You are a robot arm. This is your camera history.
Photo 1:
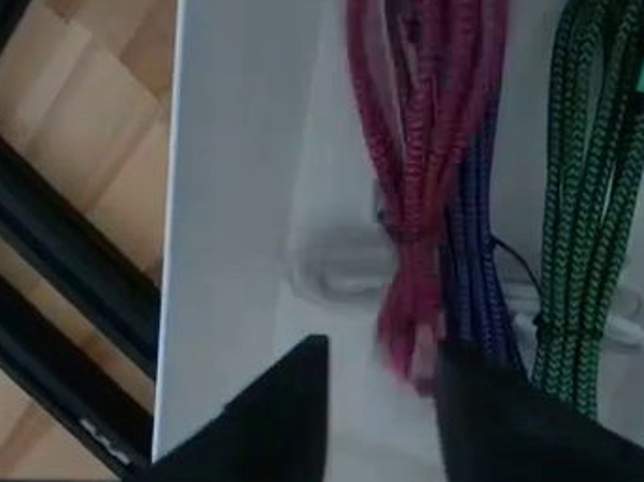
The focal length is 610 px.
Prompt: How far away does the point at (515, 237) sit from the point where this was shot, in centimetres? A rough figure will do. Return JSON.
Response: {"answer_cm": 20}

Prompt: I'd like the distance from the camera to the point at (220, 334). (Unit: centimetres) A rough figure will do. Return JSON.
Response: {"answer_cm": 18}

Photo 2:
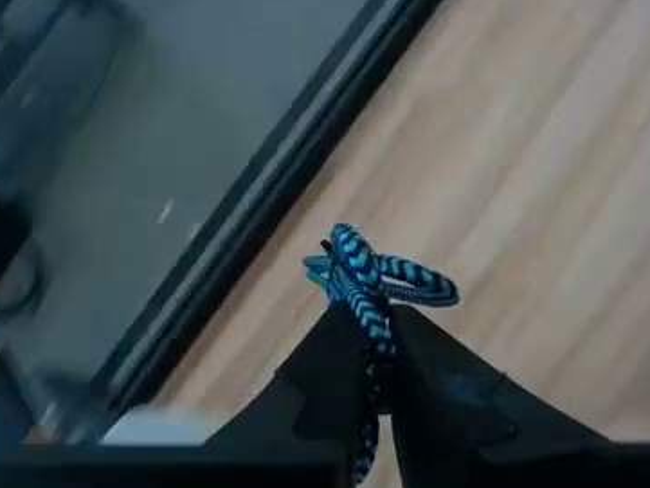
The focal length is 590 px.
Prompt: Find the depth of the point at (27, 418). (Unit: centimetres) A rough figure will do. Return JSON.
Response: {"answer_cm": 180}

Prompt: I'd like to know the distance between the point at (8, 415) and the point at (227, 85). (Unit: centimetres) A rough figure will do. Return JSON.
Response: {"answer_cm": 130}

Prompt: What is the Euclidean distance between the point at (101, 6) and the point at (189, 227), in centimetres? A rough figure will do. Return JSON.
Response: {"answer_cm": 153}

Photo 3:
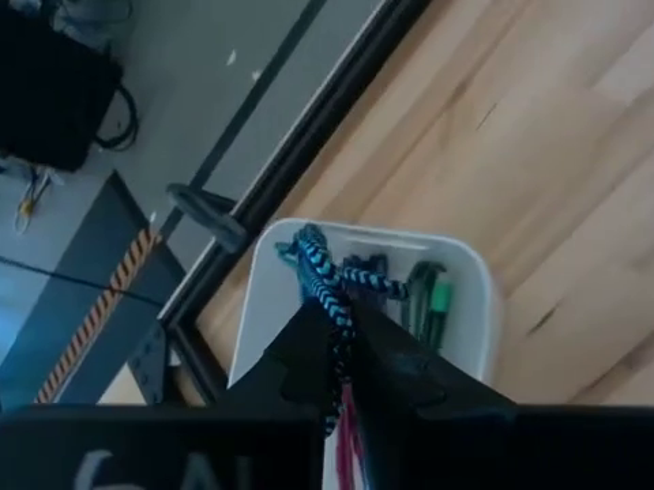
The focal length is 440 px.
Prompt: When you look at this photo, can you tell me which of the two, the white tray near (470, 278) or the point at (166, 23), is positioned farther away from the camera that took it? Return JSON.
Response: {"answer": "point at (166, 23)"}

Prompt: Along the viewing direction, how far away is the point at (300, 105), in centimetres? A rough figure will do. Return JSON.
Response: {"answer_cm": 147}

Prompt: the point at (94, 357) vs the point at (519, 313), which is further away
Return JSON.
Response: {"answer": "point at (94, 357)"}

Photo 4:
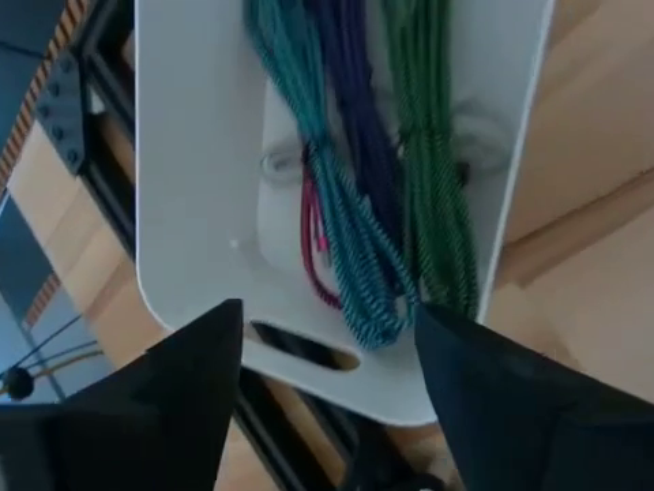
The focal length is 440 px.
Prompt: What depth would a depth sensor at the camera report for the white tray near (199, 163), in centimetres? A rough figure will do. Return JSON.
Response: {"answer_cm": 19}

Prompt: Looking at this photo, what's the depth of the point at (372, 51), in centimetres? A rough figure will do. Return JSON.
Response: {"answer_cm": 19}

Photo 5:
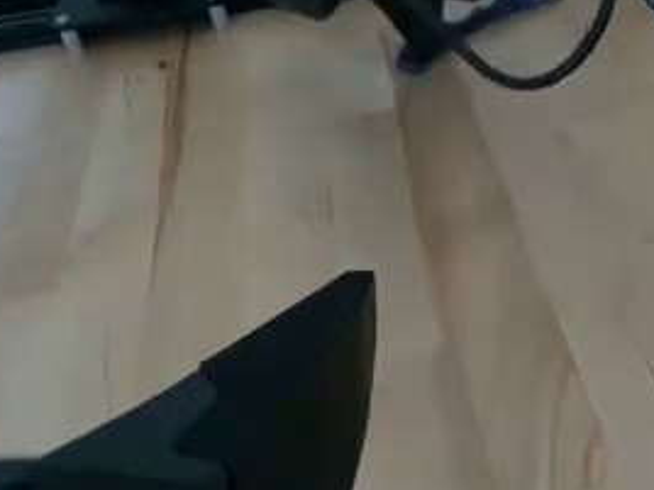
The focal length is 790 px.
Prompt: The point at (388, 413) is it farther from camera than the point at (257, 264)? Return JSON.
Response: {"answer": false}

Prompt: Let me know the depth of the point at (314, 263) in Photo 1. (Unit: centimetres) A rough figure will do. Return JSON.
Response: {"answer_cm": 22}

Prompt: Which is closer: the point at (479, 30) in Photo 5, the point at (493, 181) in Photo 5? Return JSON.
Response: {"answer": "point at (493, 181) in Photo 5"}

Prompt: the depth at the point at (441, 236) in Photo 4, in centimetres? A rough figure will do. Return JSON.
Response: {"answer_cm": 16}

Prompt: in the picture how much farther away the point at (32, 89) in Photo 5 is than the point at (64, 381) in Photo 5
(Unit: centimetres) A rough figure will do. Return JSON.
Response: {"answer_cm": 20}

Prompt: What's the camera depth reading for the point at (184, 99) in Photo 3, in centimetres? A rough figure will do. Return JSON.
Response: {"answer_cm": 181}

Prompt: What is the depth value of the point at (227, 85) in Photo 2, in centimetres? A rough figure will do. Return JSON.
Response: {"answer_cm": 202}

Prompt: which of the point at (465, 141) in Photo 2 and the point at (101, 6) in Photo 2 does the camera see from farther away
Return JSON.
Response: {"answer": "point at (101, 6) in Photo 2"}

